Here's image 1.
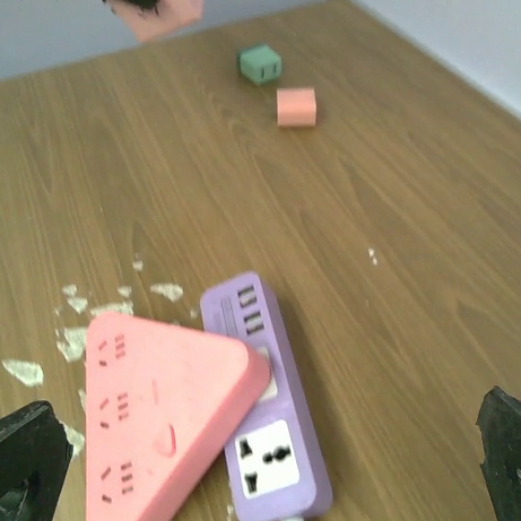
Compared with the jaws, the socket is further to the left in the image.
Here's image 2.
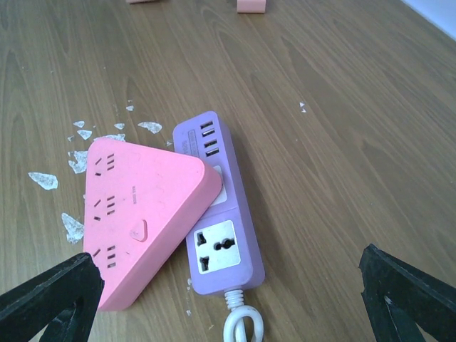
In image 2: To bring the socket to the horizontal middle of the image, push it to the right.
